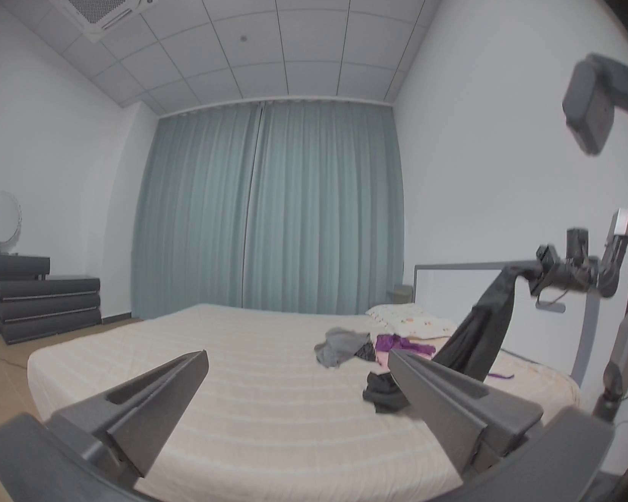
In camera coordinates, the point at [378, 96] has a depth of 204.6 cm.
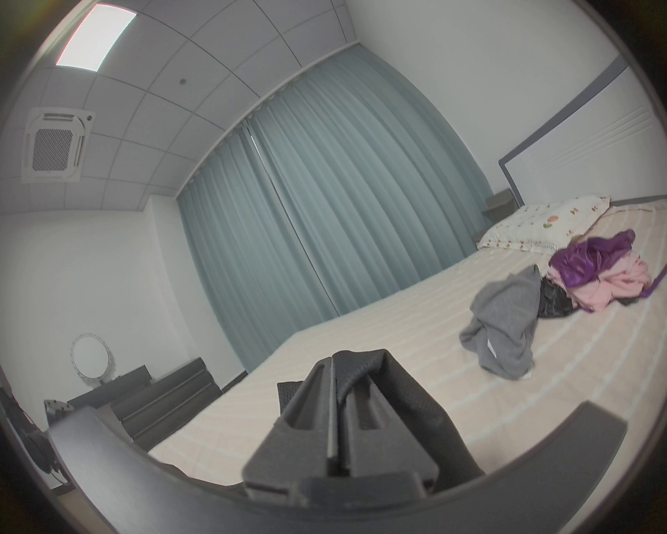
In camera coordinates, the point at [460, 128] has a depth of 102.7 cm.
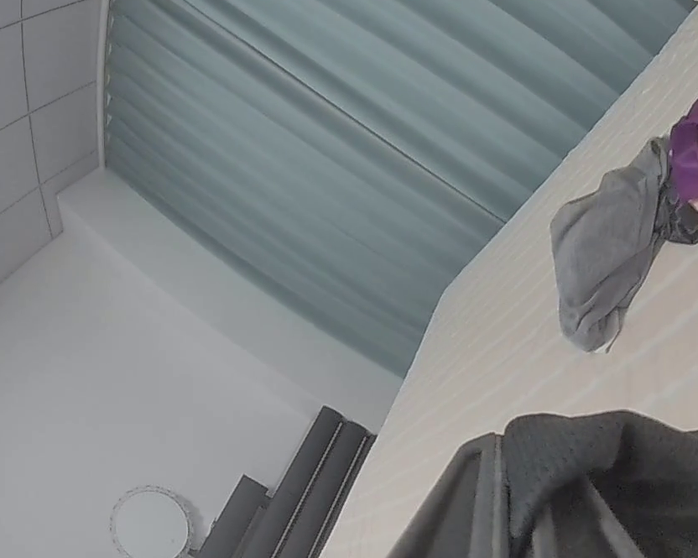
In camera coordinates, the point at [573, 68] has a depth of 130.7 cm.
